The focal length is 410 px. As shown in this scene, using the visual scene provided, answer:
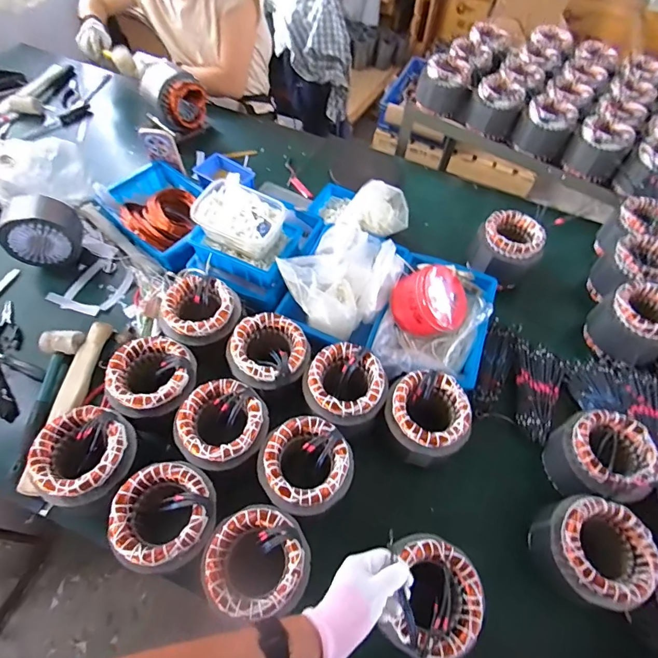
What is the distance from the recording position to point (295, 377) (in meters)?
0.744

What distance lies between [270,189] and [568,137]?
2.879ft

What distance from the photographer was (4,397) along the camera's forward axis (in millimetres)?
805

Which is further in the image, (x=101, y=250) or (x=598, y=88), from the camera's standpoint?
(x=598, y=88)

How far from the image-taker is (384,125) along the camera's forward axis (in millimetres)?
2561

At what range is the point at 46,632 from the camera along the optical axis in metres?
1.240

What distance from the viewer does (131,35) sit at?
76.68 inches

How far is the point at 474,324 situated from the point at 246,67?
3.731ft

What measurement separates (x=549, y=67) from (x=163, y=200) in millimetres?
1273

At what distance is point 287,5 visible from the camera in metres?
1.607

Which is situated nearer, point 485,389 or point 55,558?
point 485,389

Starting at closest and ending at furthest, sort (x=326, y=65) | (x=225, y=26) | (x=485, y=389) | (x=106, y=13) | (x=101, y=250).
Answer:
(x=485, y=389), (x=101, y=250), (x=225, y=26), (x=106, y=13), (x=326, y=65)

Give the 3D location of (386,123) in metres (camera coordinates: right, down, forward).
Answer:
(0.355, -1.261, 2.546)

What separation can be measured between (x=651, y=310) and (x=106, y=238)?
4.176 feet

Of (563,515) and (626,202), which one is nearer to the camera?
(563,515)

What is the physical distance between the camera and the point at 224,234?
80.3 cm

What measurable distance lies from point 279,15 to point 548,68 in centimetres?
102.7

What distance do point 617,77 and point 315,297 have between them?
4.474 feet

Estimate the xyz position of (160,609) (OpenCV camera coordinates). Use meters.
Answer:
(-0.522, 0.869, 1.284)

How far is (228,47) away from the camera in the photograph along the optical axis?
1.298m

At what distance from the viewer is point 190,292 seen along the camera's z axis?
0.822 metres

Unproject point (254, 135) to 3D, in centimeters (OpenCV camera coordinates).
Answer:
(-24.1, -62.2, 133.3)

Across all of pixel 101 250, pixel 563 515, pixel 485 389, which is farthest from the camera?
pixel 101 250
